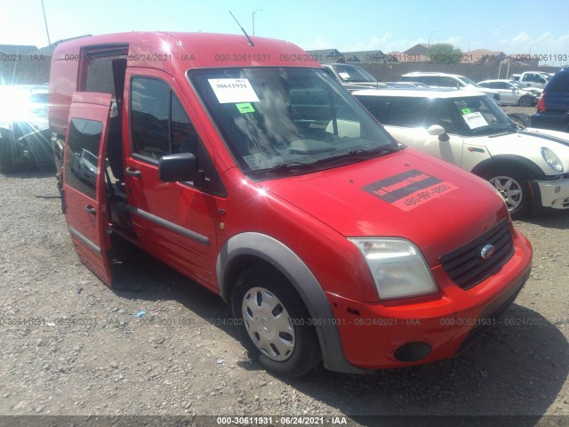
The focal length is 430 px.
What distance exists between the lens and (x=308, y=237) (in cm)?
225

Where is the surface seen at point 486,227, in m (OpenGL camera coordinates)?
(1.22, -0.08, -2.59)

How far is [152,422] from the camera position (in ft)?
7.97

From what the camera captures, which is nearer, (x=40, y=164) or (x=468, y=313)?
(x=468, y=313)

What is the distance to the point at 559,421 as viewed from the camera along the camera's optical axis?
7.79 feet

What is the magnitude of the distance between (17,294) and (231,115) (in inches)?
106

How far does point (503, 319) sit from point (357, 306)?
5.78 feet

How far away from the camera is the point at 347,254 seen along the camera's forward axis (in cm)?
215

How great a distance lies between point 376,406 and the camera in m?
2.52

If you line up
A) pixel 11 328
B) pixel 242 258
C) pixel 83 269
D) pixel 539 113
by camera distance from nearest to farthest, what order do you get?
pixel 242 258, pixel 11 328, pixel 83 269, pixel 539 113

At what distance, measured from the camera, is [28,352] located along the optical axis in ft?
10.1

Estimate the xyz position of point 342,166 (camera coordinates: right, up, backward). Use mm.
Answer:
(395, 317, -2900)

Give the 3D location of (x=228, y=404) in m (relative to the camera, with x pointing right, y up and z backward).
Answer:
(-0.33, -1.14, -2.55)

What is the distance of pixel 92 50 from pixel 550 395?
4772 mm

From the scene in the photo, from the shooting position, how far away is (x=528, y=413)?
2.43m

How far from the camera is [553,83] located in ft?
27.9

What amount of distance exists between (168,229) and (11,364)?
1.40 m

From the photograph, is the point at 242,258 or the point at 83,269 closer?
the point at 242,258

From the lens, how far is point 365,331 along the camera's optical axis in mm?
2193

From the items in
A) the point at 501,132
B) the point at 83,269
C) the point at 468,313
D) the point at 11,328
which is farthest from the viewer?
the point at 501,132

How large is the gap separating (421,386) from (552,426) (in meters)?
0.70

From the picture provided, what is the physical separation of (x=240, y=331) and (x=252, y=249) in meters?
0.74

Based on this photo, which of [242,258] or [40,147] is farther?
[40,147]
